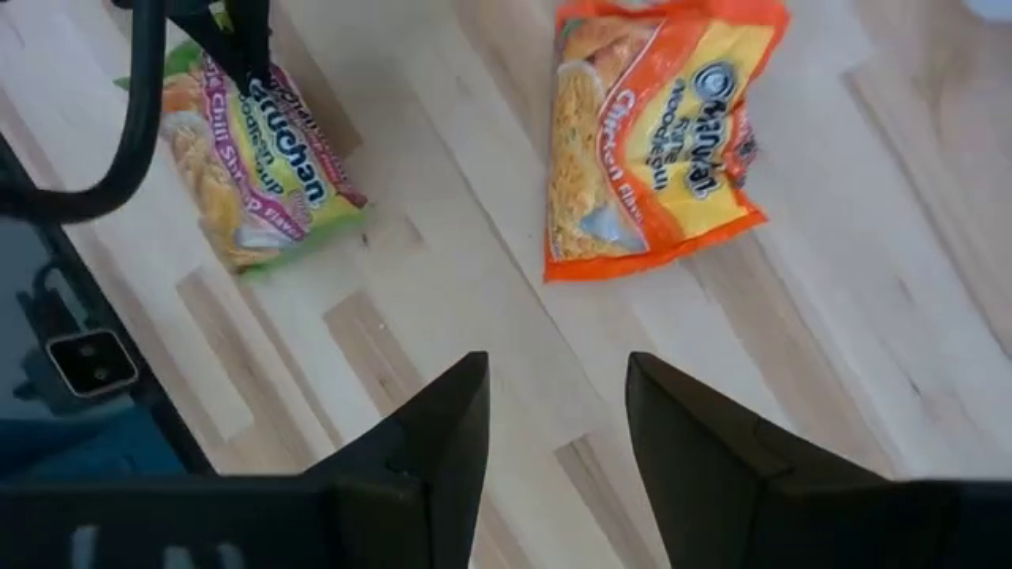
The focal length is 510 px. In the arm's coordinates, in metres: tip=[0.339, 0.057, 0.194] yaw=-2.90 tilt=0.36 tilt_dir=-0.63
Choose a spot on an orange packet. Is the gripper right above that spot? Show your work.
Orange packet: pixel (657, 133)
Spot straight below the gripper: (610, 292)
Gap right in the picture ≈ 0.023 m
Gap up in the picture ≈ 0.082 m
Picture right, in the arm's axes = (cos(yaw), sin(yaw)) = (cos(-2.90), sin(-2.90)) = (-0.971, -0.239)
Picture up, in the arm's axes = (-sin(yaw), cos(yaw)) = (0.239, -0.971)
Move = gap right × picture right + gap up × picture up = 0.023 × (-0.971, -0.239) + 0.082 × (0.239, -0.971) = (-0.003, -0.085) m
Goal = tip + move = (0.339, 0.057) + (-0.003, -0.085) = (0.336, -0.028) m
Length of the move = √((-0.003)² + (-0.085)²) = 0.085 m
Lined up (within 0.02 m)? 0.085 ≥ 0.02, so no
